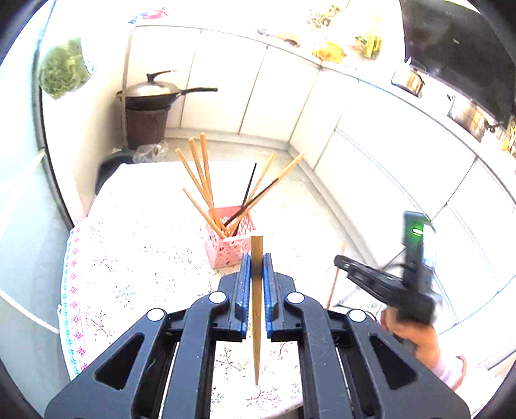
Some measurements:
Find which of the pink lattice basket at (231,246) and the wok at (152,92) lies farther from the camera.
The wok.

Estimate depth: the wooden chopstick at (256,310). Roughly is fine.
13 centimetres.

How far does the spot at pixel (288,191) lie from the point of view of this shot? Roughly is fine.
114 centimetres.

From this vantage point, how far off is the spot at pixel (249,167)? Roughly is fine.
65 centimetres.

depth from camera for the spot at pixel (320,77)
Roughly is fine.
107 centimetres.

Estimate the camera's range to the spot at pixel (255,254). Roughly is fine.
12 centimetres.

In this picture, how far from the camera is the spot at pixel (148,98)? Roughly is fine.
68 centimetres.

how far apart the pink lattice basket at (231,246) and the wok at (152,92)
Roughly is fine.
81 centimetres.

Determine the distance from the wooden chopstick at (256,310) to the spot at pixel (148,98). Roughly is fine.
93 centimetres.

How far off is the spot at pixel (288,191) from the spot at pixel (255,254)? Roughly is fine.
104 centimetres.

